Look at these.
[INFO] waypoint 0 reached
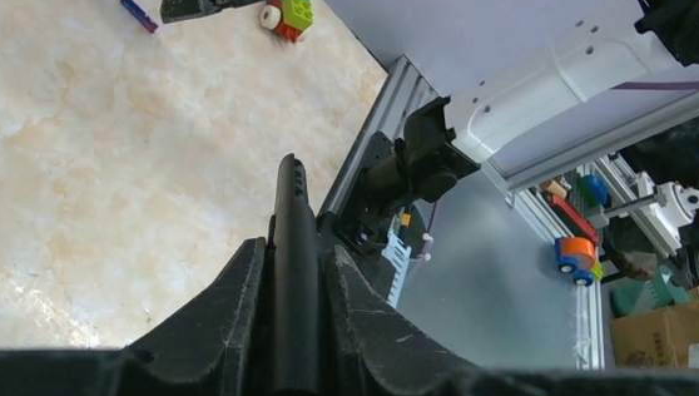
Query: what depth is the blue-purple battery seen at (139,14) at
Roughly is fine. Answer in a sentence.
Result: The depth of the blue-purple battery seen at (139,14) is 52 cm.
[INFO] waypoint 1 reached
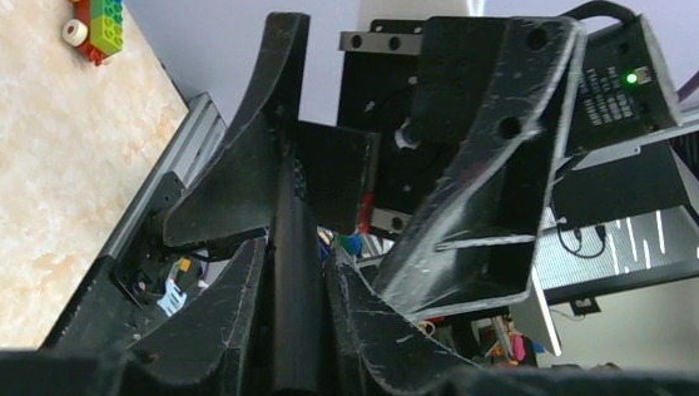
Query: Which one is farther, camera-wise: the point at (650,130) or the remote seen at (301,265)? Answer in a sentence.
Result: Between the point at (650,130) and the remote seen at (301,265), the more distant from the lens is the point at (650,130).
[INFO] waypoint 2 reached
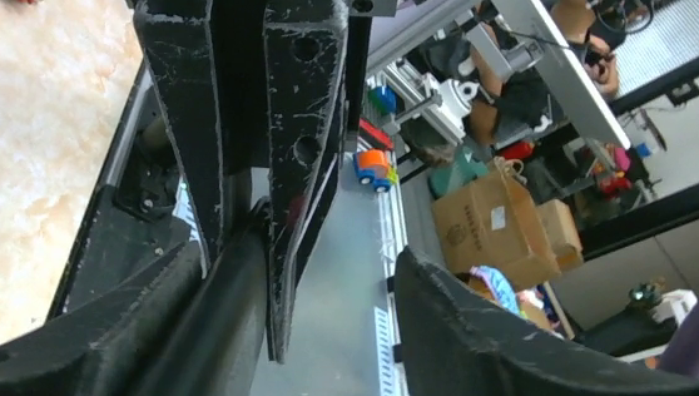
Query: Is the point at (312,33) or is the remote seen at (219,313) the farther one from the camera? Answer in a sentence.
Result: Looking at the point at (312,33) and the remote seen at (219,313), the one further back is the point at (312,33).
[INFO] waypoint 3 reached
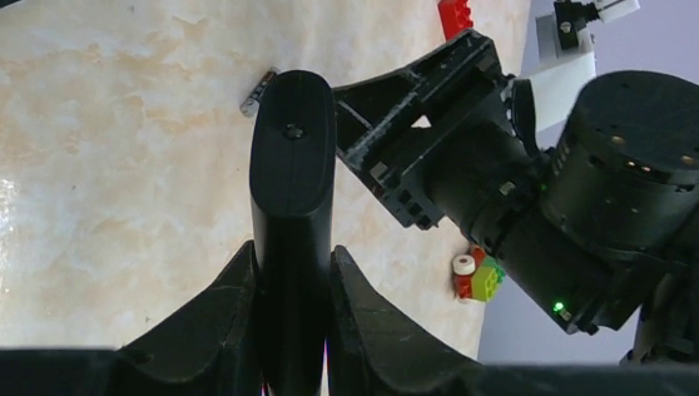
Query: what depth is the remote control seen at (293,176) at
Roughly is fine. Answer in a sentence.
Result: Measured from the camera, the remote control seen at (293,176) is 10 cm away.
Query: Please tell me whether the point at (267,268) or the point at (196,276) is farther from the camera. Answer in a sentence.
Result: Out of the point at (267,268) and the point at (196,276), the one further from the camera is the point at (196,276).
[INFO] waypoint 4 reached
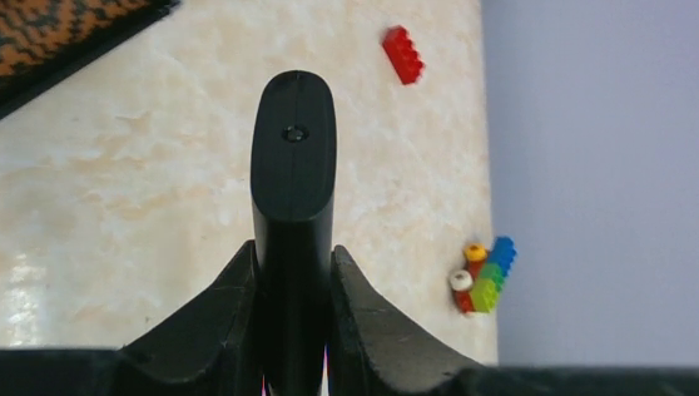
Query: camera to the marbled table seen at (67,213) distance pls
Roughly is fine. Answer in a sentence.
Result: The camera depth at the marbled table seen at (67,213) is 31 cm.
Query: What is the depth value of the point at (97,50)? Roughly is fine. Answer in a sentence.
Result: The camera sees the point at (97,50) at a depth of 30 cm.
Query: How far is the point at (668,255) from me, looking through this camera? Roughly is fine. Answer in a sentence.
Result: In this image, the depth of the point at (668,255) is roughly 80 cm.
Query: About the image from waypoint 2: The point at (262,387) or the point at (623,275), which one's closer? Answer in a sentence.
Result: Out of the point at (623,275) and the point at (262,387), closest to the camera is the point at (262,387).
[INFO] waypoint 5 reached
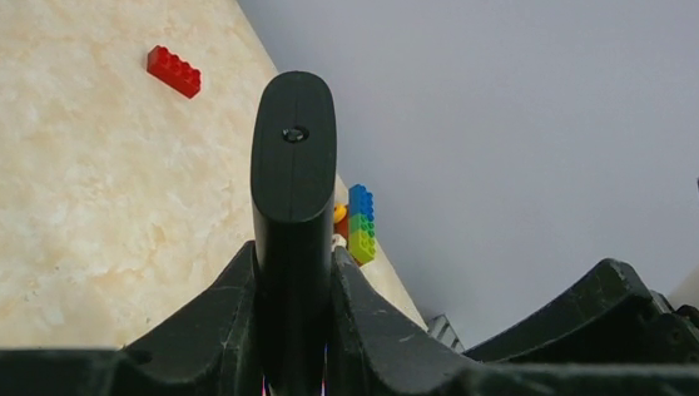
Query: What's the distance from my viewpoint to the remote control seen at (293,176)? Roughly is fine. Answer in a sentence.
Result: The range from the camera to the remote control seen at (293,176) is 10 cm.
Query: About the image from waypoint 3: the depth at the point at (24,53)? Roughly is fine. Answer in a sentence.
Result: Measured from the camera, the point at (24,53) is 24 cm away.
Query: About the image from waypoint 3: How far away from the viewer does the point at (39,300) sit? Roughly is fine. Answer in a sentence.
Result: In camera coordinates, the point at (39,300) has a depth of 26 cm.
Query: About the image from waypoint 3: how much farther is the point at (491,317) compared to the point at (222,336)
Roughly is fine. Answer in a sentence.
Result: The distance from the camera to the point at (491,317) minus the distance to the point at (222,336) comes out to 83 cm.
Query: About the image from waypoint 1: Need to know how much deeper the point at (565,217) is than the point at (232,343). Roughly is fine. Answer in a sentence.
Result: Along the optical axis, the point at (565,217) is offset behind the point at (232,343) by 93 cm.
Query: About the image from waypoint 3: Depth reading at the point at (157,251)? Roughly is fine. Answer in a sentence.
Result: Seen from the camera, the point at (157,251) lies at a depth of 32 cm.
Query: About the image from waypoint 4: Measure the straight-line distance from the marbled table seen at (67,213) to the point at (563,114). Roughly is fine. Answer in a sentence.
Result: The real-world distance between the marbled table seen at (67,213) and the point at (563,114) is approximately 79 cm.
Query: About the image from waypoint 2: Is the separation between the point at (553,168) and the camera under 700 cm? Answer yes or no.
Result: Yes
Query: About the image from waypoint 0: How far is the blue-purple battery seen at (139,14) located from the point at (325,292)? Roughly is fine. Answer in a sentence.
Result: The 3D distance between the blue-purple battery seen at (139,14) and the point at (325,292) comes to 49 cm.
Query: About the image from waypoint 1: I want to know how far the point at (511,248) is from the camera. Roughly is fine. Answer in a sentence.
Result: The point at (511,248) is at a depth of 21 cm.
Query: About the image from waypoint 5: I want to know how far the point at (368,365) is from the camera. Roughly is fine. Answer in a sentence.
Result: Seen from the camera, the point at (368,365) lies at a depth of 8 cm.
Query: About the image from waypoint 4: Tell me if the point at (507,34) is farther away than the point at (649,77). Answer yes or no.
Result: Yes
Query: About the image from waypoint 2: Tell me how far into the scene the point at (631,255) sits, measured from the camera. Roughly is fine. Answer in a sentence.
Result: The camera's distance to the point at (631,255) comes out to 420 cm.
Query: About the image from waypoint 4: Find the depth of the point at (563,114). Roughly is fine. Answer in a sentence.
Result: The point at (563,114) appears at a camera distance of 89 cm.
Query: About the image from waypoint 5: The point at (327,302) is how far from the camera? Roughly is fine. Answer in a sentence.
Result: The point at (327,302) has a depth from the camera of 11 cm.
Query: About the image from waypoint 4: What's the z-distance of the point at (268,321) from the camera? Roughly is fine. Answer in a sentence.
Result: From the lens, the point at (268,321) is about 11 cm away.
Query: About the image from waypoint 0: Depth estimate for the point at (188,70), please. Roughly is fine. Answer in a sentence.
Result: The point at (188,70) lies at roughly 55 cm from the camera.
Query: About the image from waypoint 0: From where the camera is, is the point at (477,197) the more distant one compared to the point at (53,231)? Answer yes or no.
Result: Yes
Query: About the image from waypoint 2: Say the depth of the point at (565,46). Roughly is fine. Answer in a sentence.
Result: The point at (565,46) lies at roughly 93 cm from the camera.
